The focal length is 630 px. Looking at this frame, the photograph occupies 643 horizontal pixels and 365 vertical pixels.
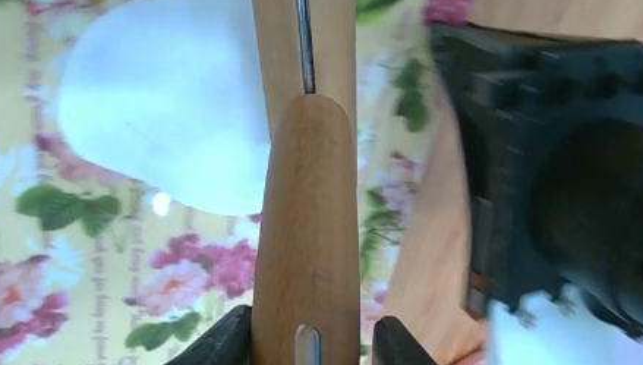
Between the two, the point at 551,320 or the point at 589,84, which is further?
the point at 551,320

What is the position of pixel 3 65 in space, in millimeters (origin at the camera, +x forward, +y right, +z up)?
(198, -97, 35)

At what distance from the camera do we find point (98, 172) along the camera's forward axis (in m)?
0.23

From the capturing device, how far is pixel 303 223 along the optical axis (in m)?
0.14

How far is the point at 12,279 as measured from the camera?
23.5 cm

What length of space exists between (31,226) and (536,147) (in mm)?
179

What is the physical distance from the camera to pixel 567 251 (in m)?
0.20

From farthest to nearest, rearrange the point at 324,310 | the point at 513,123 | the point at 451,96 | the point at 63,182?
1. the point at 451,96
2. the point at 63,182
3. the point at 513,123
4. the point at 324,310

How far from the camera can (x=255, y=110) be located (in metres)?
0.26

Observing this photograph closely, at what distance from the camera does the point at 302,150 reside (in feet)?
0.51

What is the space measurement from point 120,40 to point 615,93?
166 millimetres

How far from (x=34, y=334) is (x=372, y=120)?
0.574 feet

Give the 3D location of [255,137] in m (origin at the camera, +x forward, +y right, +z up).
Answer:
(0.262, -0.027, 0.018)

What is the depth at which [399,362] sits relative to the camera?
0.11 m

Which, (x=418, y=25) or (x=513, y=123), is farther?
(x=418, y=25)

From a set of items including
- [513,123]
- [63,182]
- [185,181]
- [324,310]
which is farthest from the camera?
[185,181]

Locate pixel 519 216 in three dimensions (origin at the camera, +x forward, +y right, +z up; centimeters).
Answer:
(21.0, 6.7, -1.2)

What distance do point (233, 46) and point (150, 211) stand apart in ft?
0.24

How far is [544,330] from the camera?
233 mm

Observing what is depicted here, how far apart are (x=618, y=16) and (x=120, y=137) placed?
310 mm

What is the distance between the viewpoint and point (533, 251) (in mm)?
217

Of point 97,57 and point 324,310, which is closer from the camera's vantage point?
point 324,310

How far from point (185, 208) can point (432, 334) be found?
273mm
